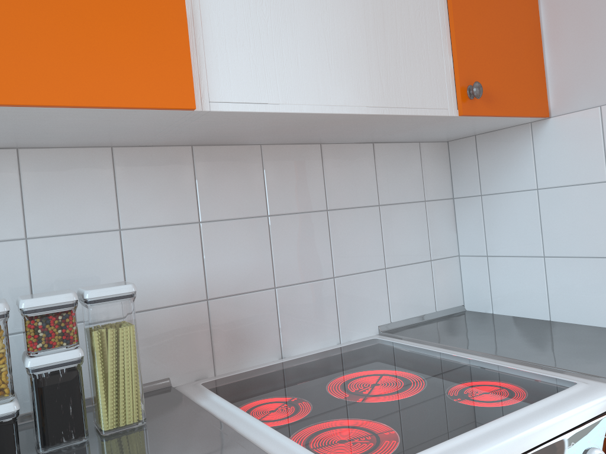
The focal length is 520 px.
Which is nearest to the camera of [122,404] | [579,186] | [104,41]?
[104,41]

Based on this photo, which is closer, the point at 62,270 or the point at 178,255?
the point at 62,270

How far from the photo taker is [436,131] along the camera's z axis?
1.44m

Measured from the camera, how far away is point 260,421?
92cm

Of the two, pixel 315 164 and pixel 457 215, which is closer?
pixel 315 164

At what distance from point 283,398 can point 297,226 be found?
49cm

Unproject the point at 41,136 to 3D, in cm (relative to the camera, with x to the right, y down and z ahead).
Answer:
(-46, -16, 98)

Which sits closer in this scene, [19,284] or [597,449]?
[597,449]

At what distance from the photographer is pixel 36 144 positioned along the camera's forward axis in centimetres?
105

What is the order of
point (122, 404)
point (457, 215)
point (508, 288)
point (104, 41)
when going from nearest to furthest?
point (104, 41) → point (122, 404) → point (508, 288) → point (457, 215)

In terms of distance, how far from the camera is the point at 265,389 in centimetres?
110

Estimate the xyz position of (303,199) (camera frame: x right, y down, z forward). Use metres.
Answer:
(0.04, -0.06, 1.41)

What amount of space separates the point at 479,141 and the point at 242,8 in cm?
93

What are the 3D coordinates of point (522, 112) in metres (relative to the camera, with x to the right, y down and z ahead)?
(0.60, -0.27, 1.33)

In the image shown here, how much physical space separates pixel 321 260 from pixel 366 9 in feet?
2.12

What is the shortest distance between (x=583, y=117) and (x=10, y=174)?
1335 mm

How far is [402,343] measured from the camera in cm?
136

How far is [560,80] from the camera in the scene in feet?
4.47

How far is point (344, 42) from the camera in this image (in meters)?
1.06

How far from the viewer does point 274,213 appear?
1358mm

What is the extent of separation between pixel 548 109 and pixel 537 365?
2.24ft

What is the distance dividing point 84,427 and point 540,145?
1285mm

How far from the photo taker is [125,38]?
0.82 metres
